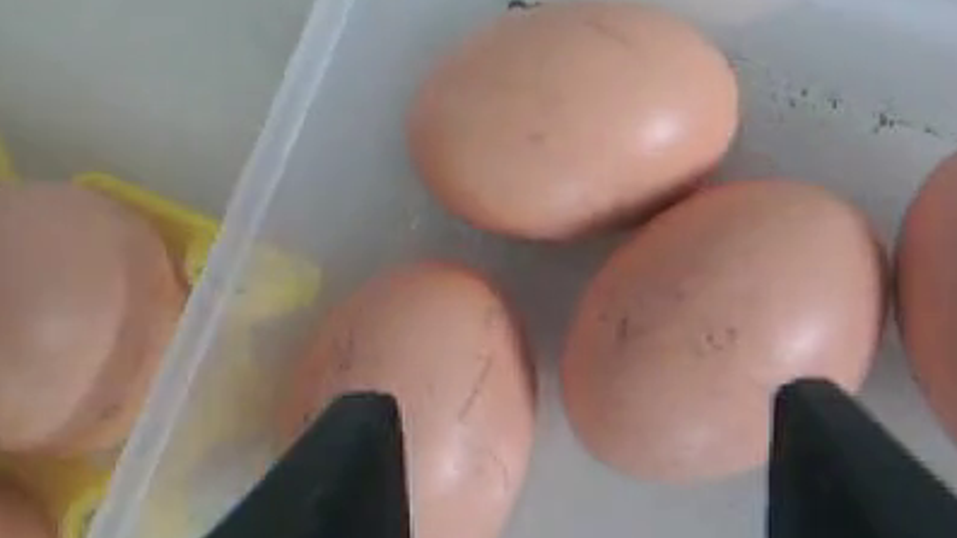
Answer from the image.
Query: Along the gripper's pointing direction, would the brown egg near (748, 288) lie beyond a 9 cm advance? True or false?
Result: False.
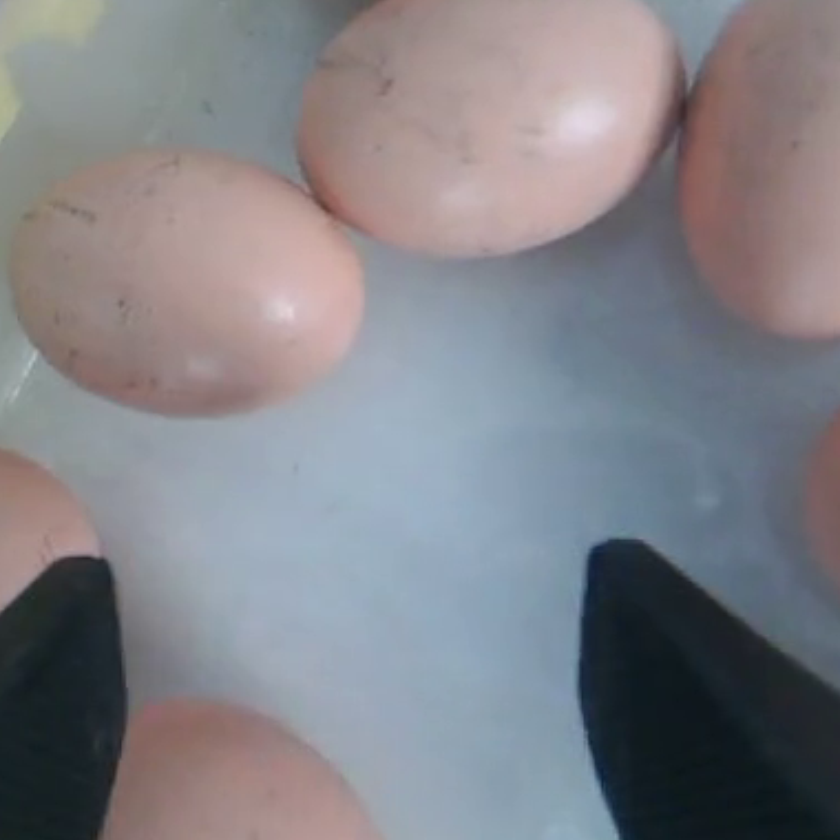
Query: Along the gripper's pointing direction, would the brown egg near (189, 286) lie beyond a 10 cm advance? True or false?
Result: False.
